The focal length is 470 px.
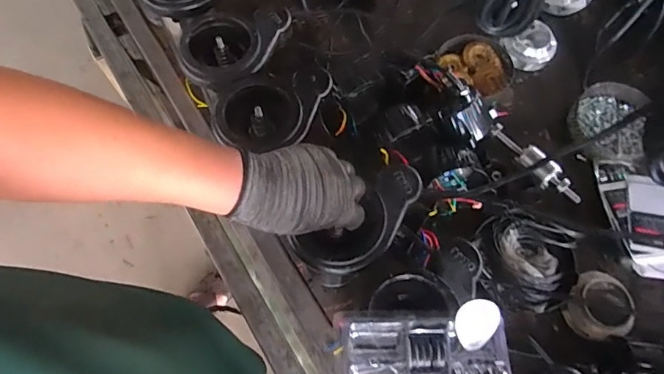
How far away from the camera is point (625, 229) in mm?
695

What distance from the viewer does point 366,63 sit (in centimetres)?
76.2

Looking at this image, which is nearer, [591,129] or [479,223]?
[479,223]

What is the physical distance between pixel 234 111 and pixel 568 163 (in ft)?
1.779

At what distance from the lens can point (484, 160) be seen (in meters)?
0.756

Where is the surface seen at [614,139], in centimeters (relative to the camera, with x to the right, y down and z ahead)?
(46.9, -7.9, 77.3)

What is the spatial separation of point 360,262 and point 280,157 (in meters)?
0.151

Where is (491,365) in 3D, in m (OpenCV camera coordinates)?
(0.128, 0.143, 0.380)

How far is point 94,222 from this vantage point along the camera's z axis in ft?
4.967

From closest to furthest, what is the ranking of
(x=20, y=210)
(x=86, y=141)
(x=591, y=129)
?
1. (x=86, y=141)
2. (x=591, y=129)
3. (x=20, y=210)

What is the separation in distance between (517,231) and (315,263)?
1.061 feet

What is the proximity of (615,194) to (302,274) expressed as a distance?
1.629 ft

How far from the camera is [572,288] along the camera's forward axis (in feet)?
2.092

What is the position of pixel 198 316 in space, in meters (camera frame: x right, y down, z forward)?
(-0.123, 0.119, 0.434)

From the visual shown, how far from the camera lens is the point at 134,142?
0.379 metres

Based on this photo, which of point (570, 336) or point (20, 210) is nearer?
point (570, 336)

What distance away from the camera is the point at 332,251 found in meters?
0.537

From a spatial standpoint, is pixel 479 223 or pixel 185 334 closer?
pixel 185 334

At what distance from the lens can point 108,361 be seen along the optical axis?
0.293 meters

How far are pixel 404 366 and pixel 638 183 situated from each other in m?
0.561

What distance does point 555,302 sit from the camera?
629 millimetres

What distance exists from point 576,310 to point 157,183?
0.585 m

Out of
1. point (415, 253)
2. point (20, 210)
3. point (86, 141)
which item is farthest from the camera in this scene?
point (20, 210)
